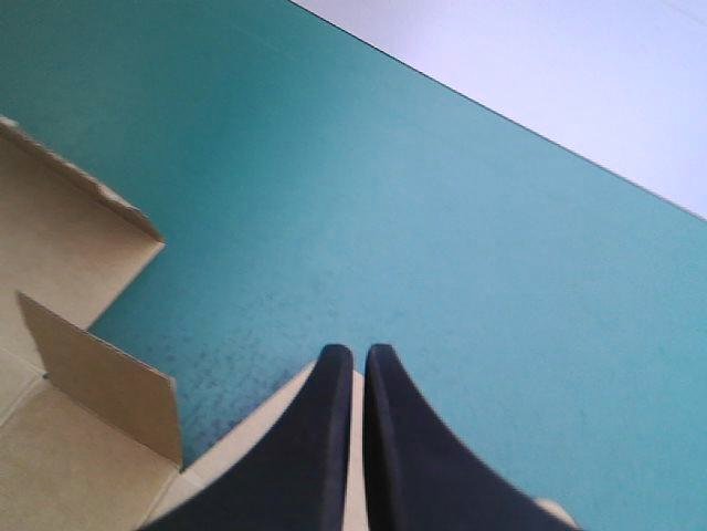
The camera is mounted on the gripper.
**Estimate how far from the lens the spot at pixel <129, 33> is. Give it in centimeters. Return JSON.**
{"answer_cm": 42.1}

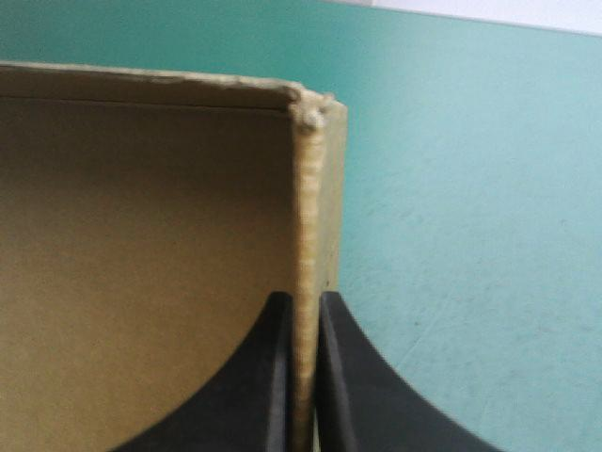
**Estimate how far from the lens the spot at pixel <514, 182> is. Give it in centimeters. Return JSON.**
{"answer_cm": 30.8}

